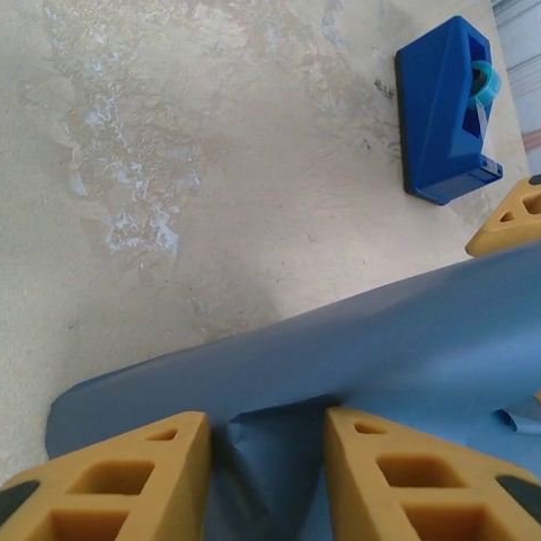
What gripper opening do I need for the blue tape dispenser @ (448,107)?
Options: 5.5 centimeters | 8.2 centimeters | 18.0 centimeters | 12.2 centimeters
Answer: 8.2 centimeters
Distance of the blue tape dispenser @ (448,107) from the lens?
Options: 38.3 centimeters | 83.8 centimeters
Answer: 38.3 centimeters
